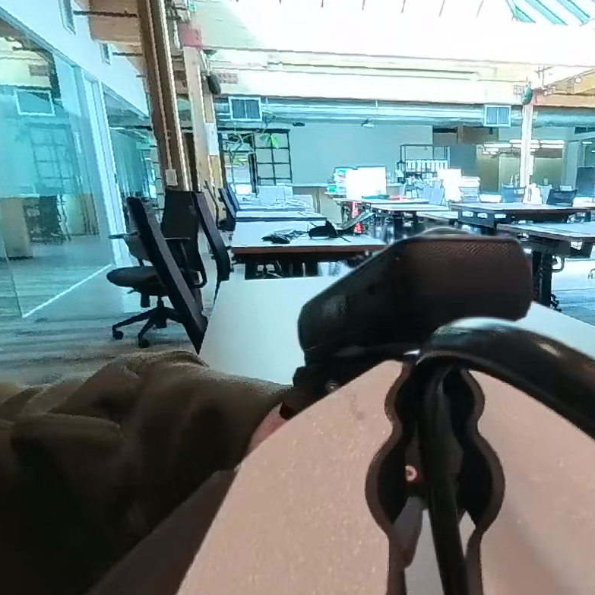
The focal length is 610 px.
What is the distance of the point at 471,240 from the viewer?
0.17m

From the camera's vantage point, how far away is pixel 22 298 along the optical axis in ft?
18.58

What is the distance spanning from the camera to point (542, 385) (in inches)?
2.70

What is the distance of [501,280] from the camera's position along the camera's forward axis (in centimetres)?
16.9
